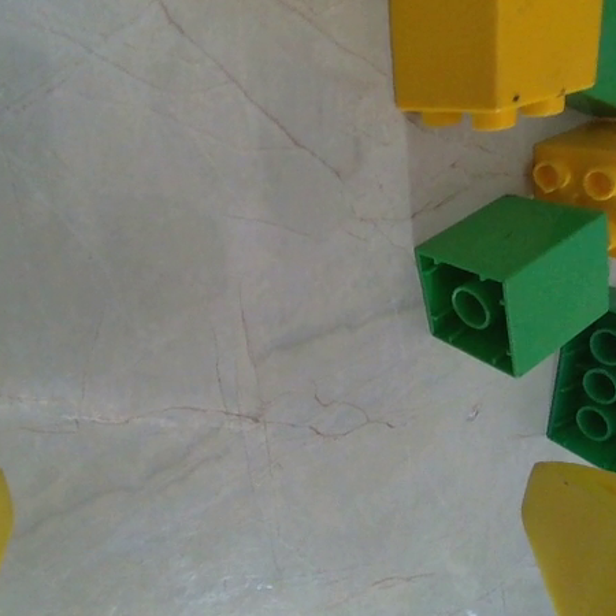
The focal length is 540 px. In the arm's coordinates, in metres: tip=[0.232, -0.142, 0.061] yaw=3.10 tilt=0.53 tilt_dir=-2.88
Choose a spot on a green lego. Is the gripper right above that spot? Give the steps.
Green lego: pixel (516, 281)
Going straight down, the gripper lands at: (174, 387)
Gap right in the image ≈ 0.075 m
Gap up in the image ≈ 0.024 m
Image right, in the arm's axes = (cos(yaw), sin(yaw)) = (cos(3.10), sin(3.10)) = (-0.999, 0.042)
Image up, in the arm's axes = (-sin(yaw), cos(yaw)) = (-0.042, -0.999)
Move = gap right × image right + gap up × image up = 0.075 × (-0.999, 0.042) + 0.024 × (-0.042, -0.999) = (-0.076, -0.021) m
Goal = tip + move = (0.232, -0.142) + (-0.076, -0.021) = (0.156, -0.163) m
Distance to move = √((-0.076)² + (-0.021)²) = 0.079 m
Lined up (within 0.02 m)? 0.079 ≥ 0.02, so no
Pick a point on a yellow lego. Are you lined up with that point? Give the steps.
Yellow lego: pixel (496, 34)
Going straight down, the gripper lands at: (174, 387)
Gap right in the image ≈ 0.057 m
Gap up in the image ≈ 0.077 m
Image right, in the arm's axes = (cos(yaw), sin(yaw)) = (cos(3.10), sin(3.10)) = (-0.999, 0.042)
Image up, in the arm's axes = (-sin(yaw), cos(yaw)) = (-0.042, -0.999)
Move = gap right × image right + gap up × image up = 0.057 × (-0.999, 0.042) + 0.077 × (-0.042, -0.999) = (-0.060, -0.075) m
Goal = tip + move = (0.232, -0.142) + (-0.060, -0.075) = (0.172, -0.217) m
Distance to move = √((-0.060)² + (-0.075)²) = 0.096 m
Lined up (within 0.02 m)? 0.096 ≥ 0.02, so no
